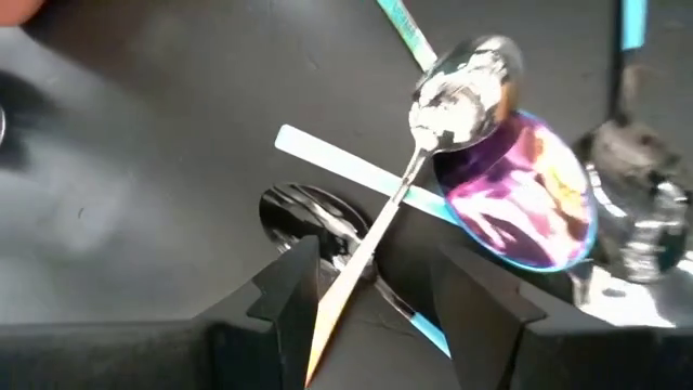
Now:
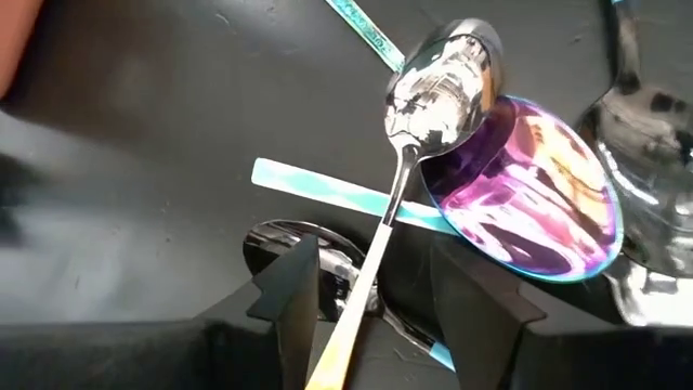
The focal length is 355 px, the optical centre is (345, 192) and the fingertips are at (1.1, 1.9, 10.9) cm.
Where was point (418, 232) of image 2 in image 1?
[420, 216]
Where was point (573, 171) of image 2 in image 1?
[563, 182]
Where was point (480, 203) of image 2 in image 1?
[482, 196]
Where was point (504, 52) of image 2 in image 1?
[523, 72]
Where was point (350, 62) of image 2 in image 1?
[380, 51]
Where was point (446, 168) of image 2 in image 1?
[455, 163]
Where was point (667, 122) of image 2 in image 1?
[646, 158]
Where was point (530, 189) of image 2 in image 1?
[527, 189]
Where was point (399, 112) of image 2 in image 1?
[422, 108]
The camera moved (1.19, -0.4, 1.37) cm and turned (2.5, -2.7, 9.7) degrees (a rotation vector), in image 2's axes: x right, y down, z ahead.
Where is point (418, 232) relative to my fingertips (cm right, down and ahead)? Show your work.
In image 1: (420, 216)
Lens distortion: small
Without the rotation = (420, 216) rotated by (-2.5, 2.7, -9.7) degrees = (442, 217)
Shift in x = 442 - 418 = 24 px
Pixels from centre = 442 - 345 = 97 px
Depth = (focal length × move right - pixels from centre × move ahead) / shift = (355 × 1.19 - 97 × 1.37) / 24 = (422.45 - 132.89) / 24 = 289.56 / 24 = 12.1 cm
Right of the camera = (x - centre x) × depth / focal length = (418 - 345) × 12.1 / 355 = 2.5 cm
Down from the camera = (y - centre y) × depth / focal length = (232 - 192) × 12.1 / 355 = 1.4 cm
From the fingertips = (right, down, depth) - fingertips = (2.5, 1.4, 12.1) - (1.1, 1.9, 10.9) = (1.4, -0.5, 1.2) cm
If I closed now, would that point be between the fingertips? maybe
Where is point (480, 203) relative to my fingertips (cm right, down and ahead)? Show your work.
In image 1: (482, 196)
Lens distortion: small
Without the rotation = (482, 196) rotated by (-2.5, 2.7, -9.7) degrees = (502, 187)
Shift in x = 502 - 480 = 22 px
Pixels from centre = 502 - 345 = 157 px
Depth = (focal length × move right - pixels from centre × move ahead) / shift = (355 × 1.19 - 157 × 1.37) / 22 = (422.45 - 215.09) / 22 = 207.36 / 22 = 9.4 cm
Right of the camera = (x - centre x) × depth / focal length = (480 - 345) × 9.4 / 355 = 3.6 cm
Down from the camera = (y - centre y) × depth / focal length = (203 - 192) × 9.4 / 355 = 0.3 cm
From the fingertips = (right, down, depth) - fingertips = (3.6, 0.3, 9.4) - (1.1, 1.9, 10.9) = (2.5, -1.6, -1.5) cm
If I closed now, would that point be between the fingertips? no
